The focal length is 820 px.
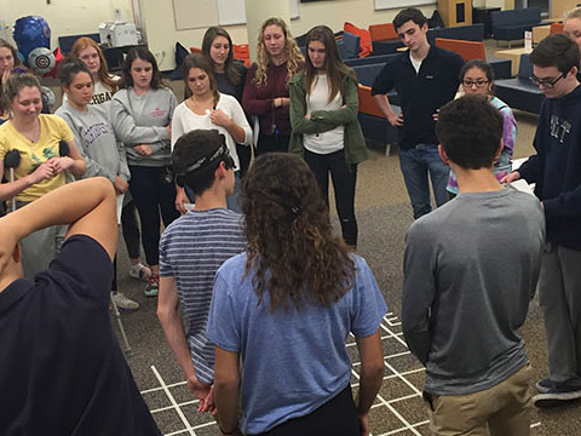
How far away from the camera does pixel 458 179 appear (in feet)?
7.99

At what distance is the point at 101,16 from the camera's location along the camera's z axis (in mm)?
16932

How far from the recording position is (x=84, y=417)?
1.72 meters

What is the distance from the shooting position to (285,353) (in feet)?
6.95

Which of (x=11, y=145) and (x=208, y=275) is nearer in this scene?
(x=208, y=275)

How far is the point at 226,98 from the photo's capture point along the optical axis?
4.82 meters

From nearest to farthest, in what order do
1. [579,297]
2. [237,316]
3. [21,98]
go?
[237,316] < [579,297] < [21,98]

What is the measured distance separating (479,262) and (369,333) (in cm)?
38

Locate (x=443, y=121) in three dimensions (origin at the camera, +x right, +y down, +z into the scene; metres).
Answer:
(0.46, -0.29, 2.42)

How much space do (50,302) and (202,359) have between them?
89cm

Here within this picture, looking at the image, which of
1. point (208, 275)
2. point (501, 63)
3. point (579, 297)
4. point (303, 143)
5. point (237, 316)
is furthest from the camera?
point (501, 63)

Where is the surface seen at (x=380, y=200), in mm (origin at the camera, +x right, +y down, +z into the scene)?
(762, -148, 6866)

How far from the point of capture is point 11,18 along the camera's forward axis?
16.4m

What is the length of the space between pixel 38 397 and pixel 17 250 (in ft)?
1.07

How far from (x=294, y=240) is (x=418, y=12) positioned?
3.41 m

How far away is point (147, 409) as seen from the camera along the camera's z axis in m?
1.99

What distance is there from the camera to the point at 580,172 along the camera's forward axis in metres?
3.10

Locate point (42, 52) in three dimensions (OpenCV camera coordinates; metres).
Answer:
(-4.26, -2.85, 14.37)

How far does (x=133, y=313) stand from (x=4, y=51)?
6.59 ft

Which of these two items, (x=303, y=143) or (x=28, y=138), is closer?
(x=28, y=138)

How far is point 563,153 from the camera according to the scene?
315 cm

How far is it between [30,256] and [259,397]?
203 centimetres

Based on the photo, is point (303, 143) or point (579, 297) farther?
point (303, 143)
